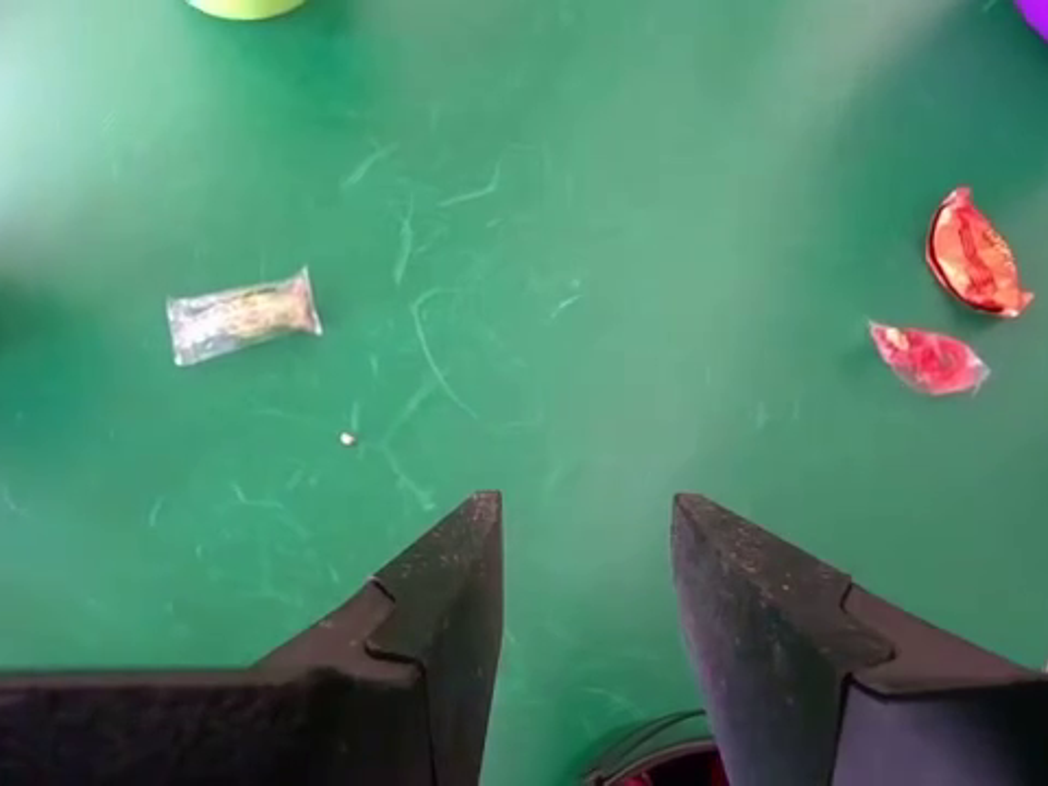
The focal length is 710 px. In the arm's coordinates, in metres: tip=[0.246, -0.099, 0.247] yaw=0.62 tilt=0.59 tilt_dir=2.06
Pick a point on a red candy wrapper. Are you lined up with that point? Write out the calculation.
Red candy wrapper: pixel (968, 249)
Spot straight below the gripper: (505, 555)
Gap right in the picture ≈ 0.254 m
Gap up in the picture ≈ 0.165 m
Picture right, in the arm's axes = (cos(yaw), sin(yaw)) = (cos(0.62), sin(0.62)) = (0.814, 0.581)
Picture up, in the arm's axes = (-sin(yaw), cos(yaw)) = (-0.581, 0.814)
Move = gap right × picture right + gap up × picture up = 0.254 × (0.814, 0.581) + 0.165 × (-0.581, 0.814) = (0.111, 0.282) m
Goal = tip + move = (0.246, -0.099) + (0.111, 0.282) = (0.357, 0.183) m
Length of the move = √(0.111² + 0.282²) = 0.303 m
Lined up (within 0.02 m)? 0.303 ≥ 0.02, so no
